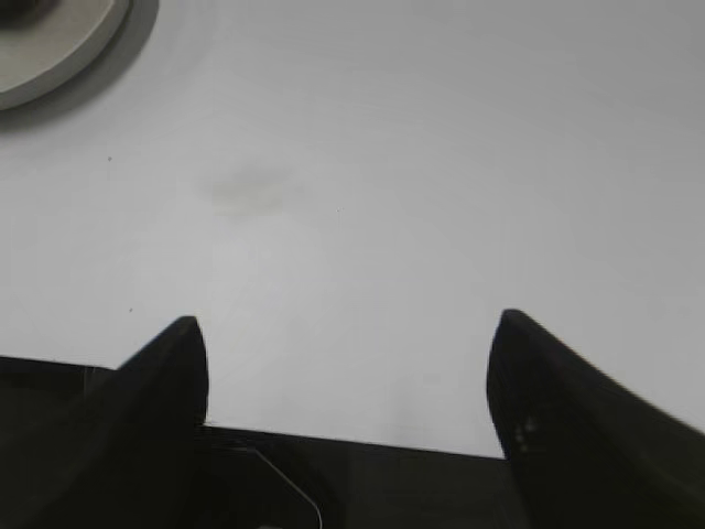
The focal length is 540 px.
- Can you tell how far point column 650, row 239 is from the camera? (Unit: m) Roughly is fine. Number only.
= 0.31
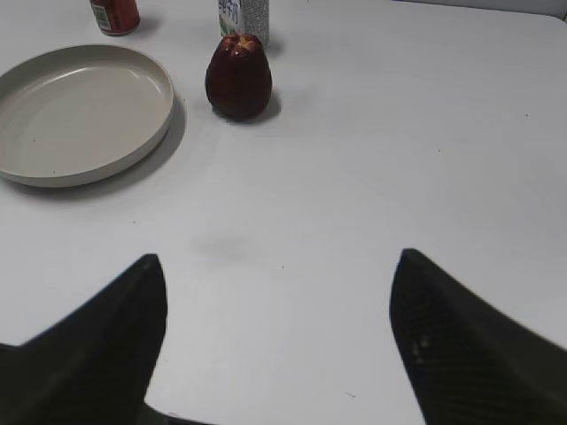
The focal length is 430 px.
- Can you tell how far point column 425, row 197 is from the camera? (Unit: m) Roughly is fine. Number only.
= 0.40
